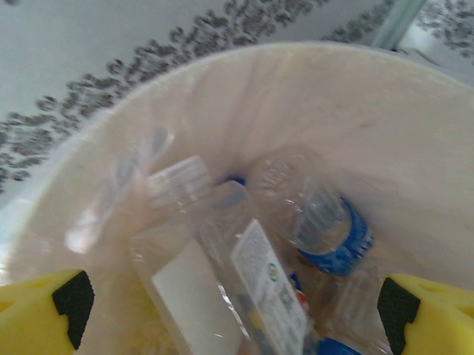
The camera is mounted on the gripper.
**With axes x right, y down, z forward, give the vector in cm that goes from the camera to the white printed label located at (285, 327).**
(3.5, 9.7, 18.9)

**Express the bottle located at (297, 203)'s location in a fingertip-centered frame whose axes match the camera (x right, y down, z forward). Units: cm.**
(5.8, -1.3, 16.9)

